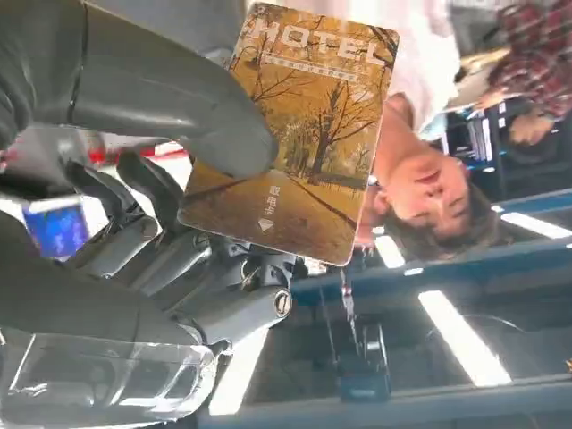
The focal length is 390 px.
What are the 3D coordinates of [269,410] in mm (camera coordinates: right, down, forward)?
(-104, 1199, 2339)

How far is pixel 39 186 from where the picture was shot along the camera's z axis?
1.11 meters

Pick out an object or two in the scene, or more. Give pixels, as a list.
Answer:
- golden-brown card printed HOTEL [303, 134]

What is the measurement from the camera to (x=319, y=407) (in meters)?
2.27

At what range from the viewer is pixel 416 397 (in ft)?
7.33

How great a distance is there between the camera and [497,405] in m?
2.16

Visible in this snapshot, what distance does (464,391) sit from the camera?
2204 mm

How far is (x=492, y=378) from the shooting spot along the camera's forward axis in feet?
7.71

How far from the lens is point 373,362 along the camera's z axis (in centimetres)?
210.7

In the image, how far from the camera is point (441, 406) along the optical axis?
2.19m
